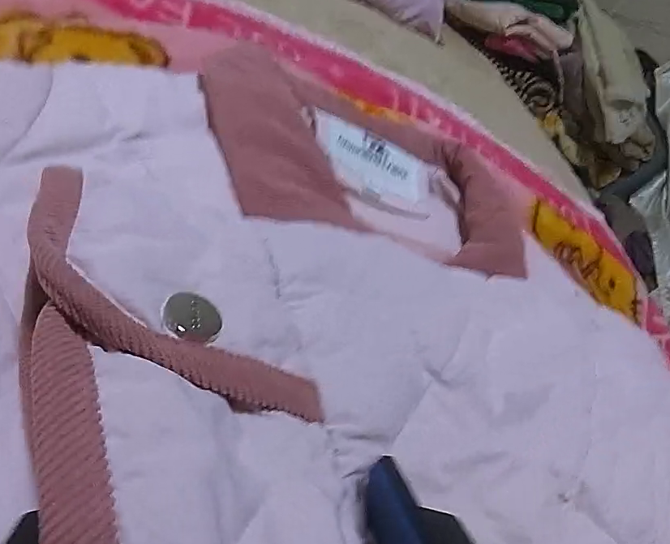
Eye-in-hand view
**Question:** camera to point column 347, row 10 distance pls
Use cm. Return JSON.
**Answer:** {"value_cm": 82.8}

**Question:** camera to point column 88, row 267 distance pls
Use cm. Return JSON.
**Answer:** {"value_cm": 11.7}

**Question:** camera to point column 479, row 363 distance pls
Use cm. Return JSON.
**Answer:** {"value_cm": 18.1}

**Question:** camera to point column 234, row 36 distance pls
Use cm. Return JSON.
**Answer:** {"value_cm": 40.3}

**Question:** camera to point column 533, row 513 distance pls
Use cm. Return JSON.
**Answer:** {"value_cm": 14.7}

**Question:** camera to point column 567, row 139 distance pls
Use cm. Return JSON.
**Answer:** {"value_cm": 152.7}

